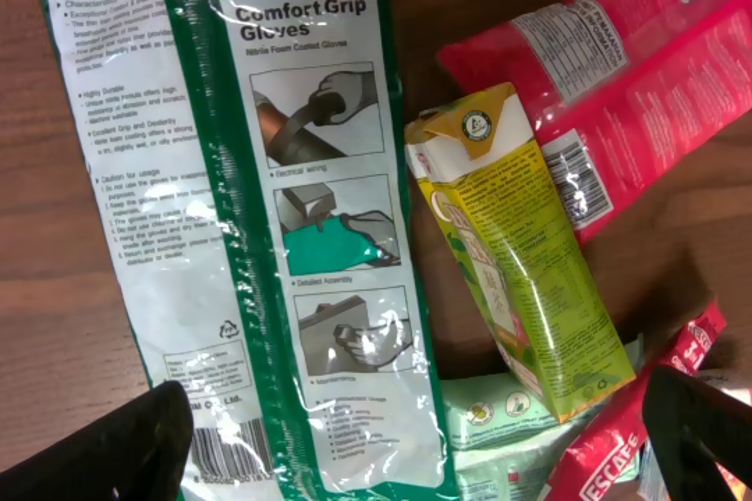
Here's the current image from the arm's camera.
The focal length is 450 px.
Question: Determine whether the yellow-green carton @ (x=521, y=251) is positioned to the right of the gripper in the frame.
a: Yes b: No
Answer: a

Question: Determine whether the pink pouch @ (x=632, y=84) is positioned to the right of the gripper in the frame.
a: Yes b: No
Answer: a

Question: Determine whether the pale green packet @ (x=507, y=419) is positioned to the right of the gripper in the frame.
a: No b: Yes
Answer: b

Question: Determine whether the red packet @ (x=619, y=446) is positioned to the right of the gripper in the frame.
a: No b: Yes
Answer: b

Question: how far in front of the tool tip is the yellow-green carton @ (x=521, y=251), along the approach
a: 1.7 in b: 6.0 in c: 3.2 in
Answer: c

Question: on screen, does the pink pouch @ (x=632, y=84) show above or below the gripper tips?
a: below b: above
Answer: b

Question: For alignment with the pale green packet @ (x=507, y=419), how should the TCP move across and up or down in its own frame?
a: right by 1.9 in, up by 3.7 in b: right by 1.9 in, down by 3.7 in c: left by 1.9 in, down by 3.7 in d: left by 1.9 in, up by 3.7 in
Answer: b

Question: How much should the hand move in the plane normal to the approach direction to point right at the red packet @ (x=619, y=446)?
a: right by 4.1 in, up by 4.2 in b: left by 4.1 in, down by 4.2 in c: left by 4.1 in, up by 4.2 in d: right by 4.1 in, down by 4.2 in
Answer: d

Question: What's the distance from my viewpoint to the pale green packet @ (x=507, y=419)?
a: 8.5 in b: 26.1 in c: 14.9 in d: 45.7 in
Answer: a

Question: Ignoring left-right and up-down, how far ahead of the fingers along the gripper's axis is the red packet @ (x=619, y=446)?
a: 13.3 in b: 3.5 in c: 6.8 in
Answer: b

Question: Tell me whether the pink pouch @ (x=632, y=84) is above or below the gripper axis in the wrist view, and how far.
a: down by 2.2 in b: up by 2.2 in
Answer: b

